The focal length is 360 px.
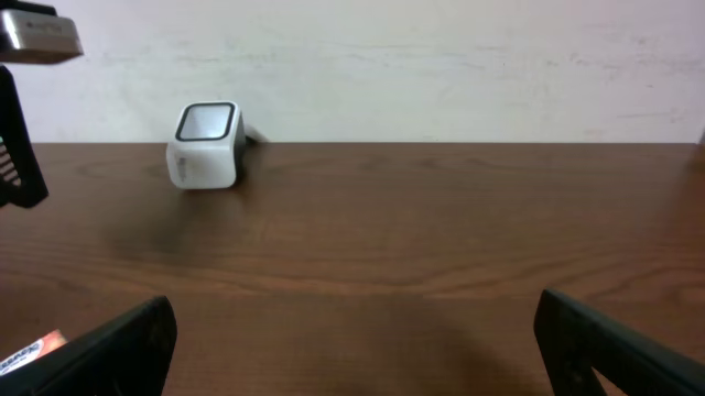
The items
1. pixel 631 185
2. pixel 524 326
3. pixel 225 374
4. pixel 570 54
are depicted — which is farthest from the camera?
pixel 570 54

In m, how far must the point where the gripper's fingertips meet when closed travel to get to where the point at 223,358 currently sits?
0.213

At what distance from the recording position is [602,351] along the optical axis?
7.2cm

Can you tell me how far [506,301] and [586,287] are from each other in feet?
0.255

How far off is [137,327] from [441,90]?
0.556 m

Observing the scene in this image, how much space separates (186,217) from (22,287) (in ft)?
0.520

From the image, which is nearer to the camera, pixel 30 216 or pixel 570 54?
pixel 30 216

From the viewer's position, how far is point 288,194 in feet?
1.528

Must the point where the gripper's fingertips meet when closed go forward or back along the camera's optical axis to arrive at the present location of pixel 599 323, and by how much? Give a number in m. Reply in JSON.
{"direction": "back", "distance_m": 0.019}

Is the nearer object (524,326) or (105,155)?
(524,326)

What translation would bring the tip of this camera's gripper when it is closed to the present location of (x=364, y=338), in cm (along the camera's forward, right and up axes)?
(18.2, 1.2, -7.5)

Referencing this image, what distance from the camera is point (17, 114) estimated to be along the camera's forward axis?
20.1cm

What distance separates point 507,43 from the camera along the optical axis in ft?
1.723

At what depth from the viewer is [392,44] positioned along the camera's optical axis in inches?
20.90

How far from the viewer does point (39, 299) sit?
12.59 inches

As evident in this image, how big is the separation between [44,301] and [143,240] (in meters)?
0.099

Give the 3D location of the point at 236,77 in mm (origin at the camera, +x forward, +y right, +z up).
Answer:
(564, -179, 189)

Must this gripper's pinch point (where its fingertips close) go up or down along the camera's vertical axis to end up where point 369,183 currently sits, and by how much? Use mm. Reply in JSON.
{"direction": "up", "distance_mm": 53}

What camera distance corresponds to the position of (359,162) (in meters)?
0.540

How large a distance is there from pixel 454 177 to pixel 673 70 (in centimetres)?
38.5

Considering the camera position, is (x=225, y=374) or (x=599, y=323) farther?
(x=225, y=374)

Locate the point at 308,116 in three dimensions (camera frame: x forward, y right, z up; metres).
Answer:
(0.593, -0.067, 0.134)

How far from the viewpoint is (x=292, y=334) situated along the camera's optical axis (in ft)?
0.925

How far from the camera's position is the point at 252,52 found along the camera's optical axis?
0.543 m

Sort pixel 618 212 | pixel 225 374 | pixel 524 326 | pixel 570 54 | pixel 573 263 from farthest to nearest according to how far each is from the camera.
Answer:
pixel 570 54, pixel 618 212, pixel 573 263, pixel 524 326, pixel 225 374

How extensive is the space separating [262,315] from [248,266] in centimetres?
6.5

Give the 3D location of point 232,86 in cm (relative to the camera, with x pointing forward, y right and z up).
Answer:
(57.1, -18.7, 17.7)
